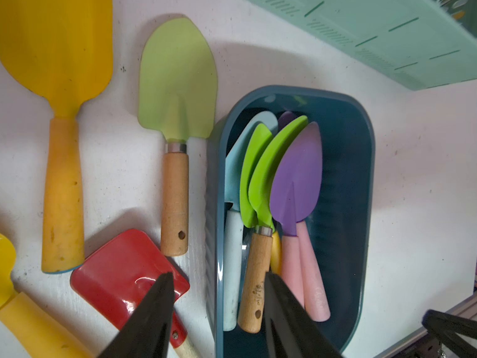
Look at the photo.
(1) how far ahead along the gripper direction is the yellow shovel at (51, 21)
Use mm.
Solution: 111 millimetres
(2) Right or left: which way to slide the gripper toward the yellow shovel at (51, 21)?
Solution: left
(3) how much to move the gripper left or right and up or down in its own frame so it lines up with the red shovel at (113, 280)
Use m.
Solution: left by 0.09 metres, down by 0.07 metres
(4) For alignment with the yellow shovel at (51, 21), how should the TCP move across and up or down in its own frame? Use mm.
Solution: left by 116 millimetres, up by 107 millimetres
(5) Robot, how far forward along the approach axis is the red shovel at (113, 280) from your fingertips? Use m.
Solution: 0.06 metres
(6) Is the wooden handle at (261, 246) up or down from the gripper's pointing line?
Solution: down
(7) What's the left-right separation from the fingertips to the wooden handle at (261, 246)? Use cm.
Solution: right by 4 centimetres
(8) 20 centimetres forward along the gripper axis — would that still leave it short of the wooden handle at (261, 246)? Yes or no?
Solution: no
